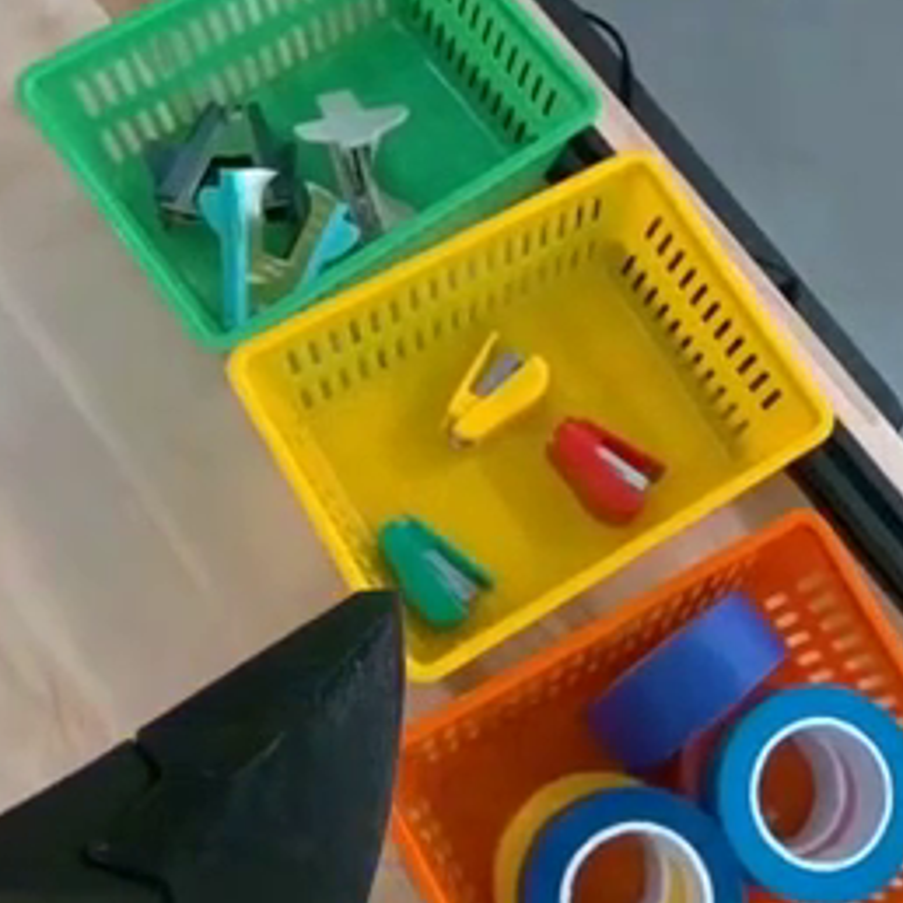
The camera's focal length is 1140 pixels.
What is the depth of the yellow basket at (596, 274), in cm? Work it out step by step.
Real span ≈ 12.1 cm
Edge pixels: (436, 249), (628, 558)
Span in pixels = √((628 − 436)² + (558 − 249)²) = 364 px
Distance = focal length × real span / span in pixels = 1140 × 12.1 / 364 = 37.9 cm
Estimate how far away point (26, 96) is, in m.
0.346
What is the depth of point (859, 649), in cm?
34.3
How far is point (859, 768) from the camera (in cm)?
33.4
